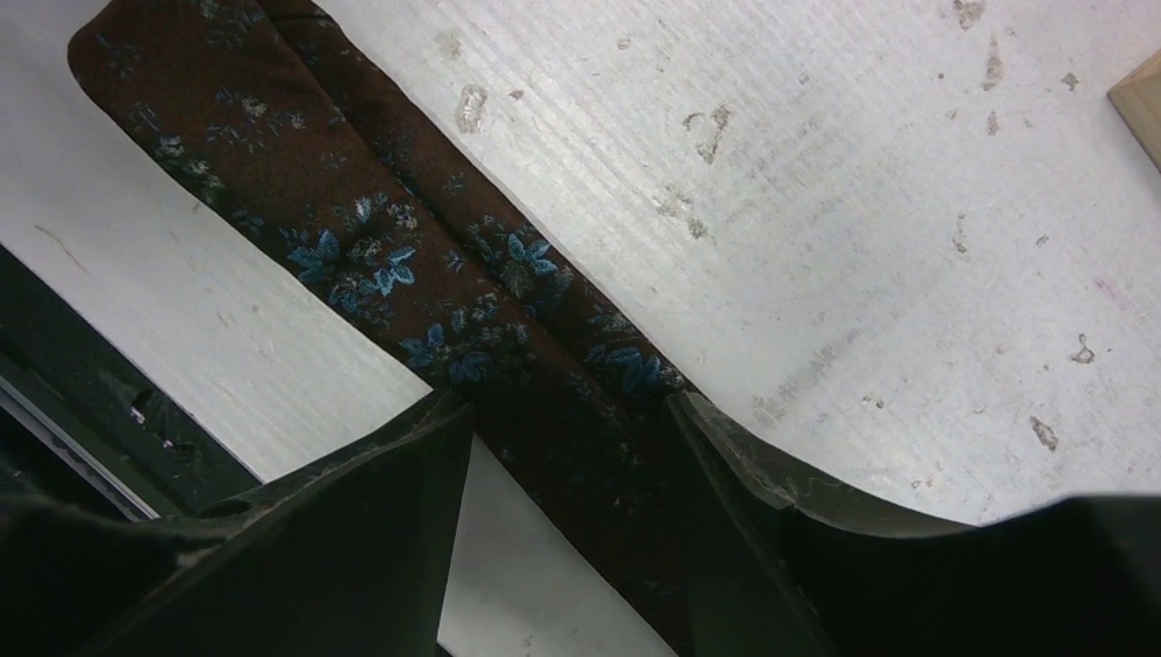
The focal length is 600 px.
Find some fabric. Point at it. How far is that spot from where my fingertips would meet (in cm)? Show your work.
Where the fingertips would meet: at (564, 400), depth ≈ 14.9 cm
Fabric: at (236, 82), depth ≈ 12.9 cm
Ahead = object depth - fingertip depth = 12.9 - 14.9 = -2.0 cm
Right of the fingertips ≈ -7.2 cm
Down from the fingertips ≈ -7.2 cm
Straight-line distance = √(ahead² + right² + down²) = √((-2.0)² + (-7.2)² + (-7.2)²) = 10.4 cm
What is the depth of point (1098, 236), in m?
0.155
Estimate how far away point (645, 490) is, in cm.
15.0
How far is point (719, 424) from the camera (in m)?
0.113
